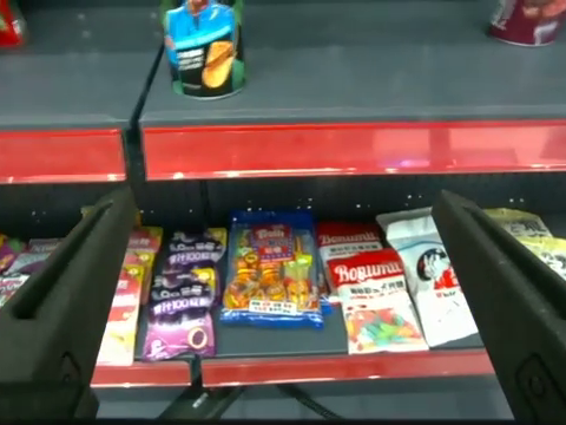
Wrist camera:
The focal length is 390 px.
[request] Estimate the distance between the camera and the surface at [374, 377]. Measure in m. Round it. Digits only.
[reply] 0.62
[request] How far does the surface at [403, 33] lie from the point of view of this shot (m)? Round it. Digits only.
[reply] 0.44
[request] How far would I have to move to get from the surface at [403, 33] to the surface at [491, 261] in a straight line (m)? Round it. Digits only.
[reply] 0.41
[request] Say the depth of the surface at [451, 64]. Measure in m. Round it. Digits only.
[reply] 0.38
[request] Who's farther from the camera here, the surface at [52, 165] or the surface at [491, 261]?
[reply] surface at [52, 165]
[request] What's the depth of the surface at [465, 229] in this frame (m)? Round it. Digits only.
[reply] 0.11
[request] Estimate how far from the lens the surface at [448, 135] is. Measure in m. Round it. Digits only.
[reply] 0.31
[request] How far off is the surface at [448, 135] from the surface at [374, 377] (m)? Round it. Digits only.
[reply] 0.45
